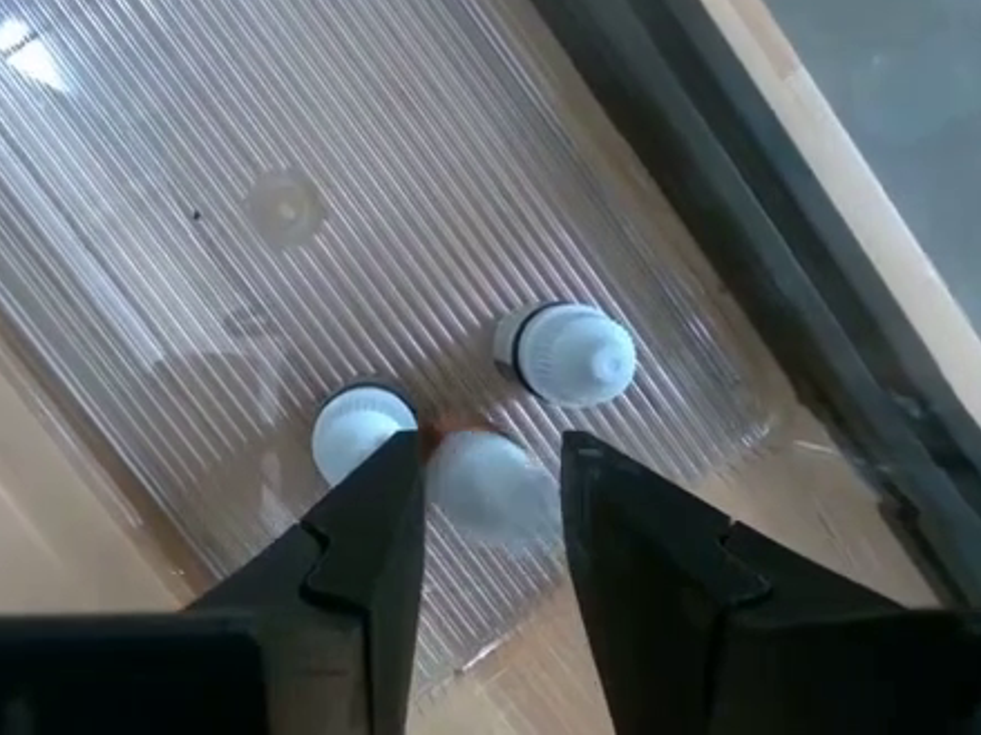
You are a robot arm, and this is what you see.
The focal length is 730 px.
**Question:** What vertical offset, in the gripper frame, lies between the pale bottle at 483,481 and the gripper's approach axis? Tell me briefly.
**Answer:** Just 0.9 inches down.

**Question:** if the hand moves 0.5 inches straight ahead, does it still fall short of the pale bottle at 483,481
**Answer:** Yes.

